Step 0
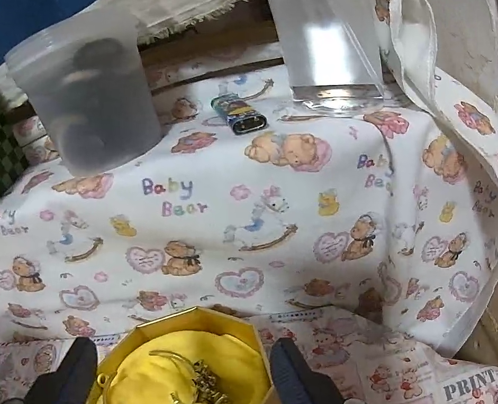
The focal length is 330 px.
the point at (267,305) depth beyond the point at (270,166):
7 cm
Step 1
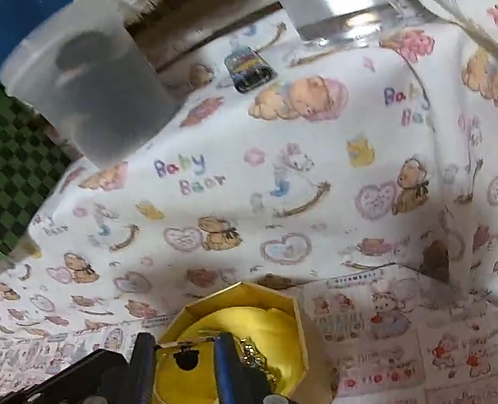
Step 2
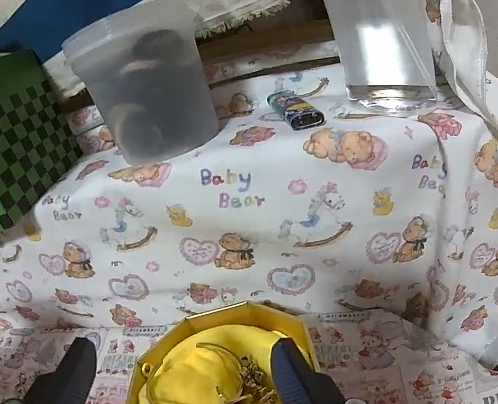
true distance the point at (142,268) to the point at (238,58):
20 cm
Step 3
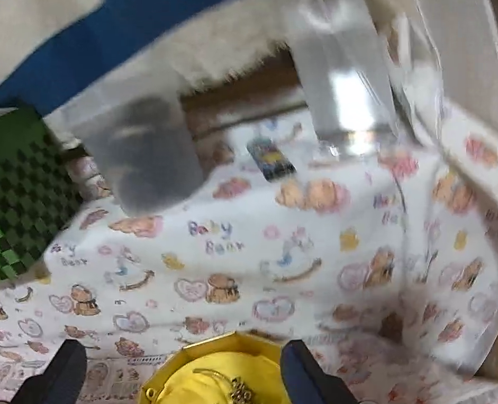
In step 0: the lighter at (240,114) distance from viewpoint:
20 cm
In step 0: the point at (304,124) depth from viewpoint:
19 cm
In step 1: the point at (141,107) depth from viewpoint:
19 cm
